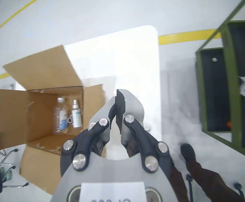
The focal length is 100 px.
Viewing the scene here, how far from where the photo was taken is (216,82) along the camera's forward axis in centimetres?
73.4

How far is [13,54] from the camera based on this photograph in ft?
5.127

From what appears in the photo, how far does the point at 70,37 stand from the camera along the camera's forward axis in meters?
1.230

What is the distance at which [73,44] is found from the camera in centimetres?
49.3

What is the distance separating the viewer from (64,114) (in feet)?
1.482

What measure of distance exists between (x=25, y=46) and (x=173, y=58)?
236.2 cm

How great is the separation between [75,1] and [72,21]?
0.345m

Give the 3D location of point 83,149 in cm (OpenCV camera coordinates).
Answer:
(-2.7, 3.4, 6.4)

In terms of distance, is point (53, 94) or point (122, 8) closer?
point (53, 94)

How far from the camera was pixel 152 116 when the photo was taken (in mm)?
391

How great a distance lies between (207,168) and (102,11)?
2.039 m

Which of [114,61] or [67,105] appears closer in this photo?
[114,61]

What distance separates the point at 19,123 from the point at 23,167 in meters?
0.171

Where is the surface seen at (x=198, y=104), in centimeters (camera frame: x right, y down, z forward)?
(68.0, 3.9, 86.6)

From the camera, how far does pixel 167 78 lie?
3.065 ft

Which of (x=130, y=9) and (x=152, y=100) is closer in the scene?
(x=152, y=100)

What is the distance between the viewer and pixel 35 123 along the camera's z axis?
0.399m
